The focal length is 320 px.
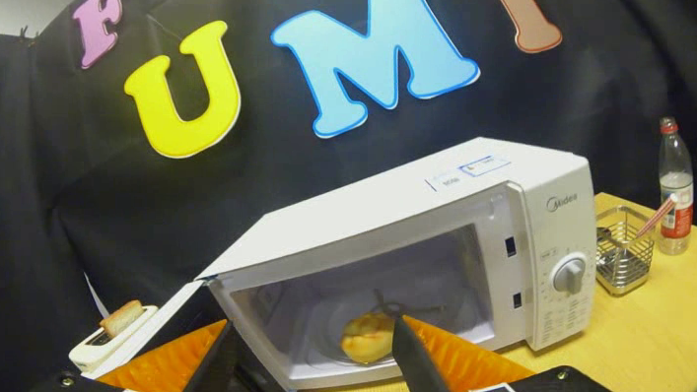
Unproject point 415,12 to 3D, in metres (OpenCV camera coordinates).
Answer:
(0.147, -0.423, 0.544)

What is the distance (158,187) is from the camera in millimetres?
661

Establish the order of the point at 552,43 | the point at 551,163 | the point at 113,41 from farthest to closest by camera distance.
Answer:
the point at 113,41, the point at 552,43, the point at 551,163

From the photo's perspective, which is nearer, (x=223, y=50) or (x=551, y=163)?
(x=551, y=163)

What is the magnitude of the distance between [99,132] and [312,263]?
776 mm

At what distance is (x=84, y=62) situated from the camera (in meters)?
0.628

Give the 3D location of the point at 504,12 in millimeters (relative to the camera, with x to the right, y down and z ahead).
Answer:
(342, -438, 513)

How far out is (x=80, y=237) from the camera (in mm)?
670

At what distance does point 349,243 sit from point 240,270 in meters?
0.100

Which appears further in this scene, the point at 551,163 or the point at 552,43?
the point at 552,43

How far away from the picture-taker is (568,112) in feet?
1.769

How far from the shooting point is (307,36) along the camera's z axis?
58.4cm

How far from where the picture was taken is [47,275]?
55.7cm

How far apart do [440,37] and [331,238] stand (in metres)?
0.535

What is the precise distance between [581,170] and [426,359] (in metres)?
0.212

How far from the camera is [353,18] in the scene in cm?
56.6

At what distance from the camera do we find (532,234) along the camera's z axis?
23.4cm

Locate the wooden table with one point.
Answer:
(660, 344)
